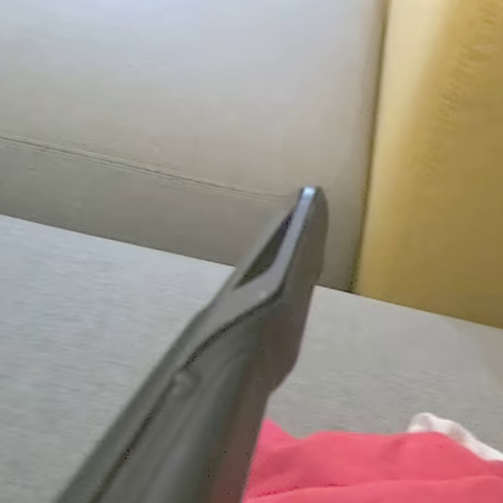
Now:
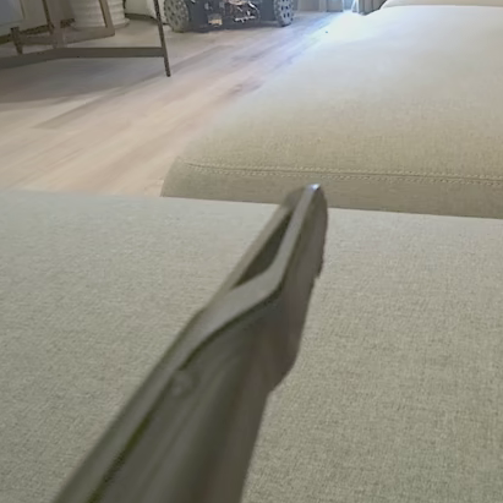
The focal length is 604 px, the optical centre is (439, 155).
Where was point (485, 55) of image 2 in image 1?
out of view
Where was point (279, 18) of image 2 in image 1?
out of view
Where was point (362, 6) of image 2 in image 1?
out of view
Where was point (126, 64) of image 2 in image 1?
out of view
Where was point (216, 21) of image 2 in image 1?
out of view
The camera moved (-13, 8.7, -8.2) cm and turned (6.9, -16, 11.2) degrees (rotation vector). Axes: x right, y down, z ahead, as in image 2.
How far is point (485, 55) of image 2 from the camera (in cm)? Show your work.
Same point in image 1: out of view, so can't triangulate
Estimated depth: about 103.1 cm
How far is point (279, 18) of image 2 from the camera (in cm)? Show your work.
Same point in image 1: out of view, so can't triangulate
Estimated depth: about 339.0 cm
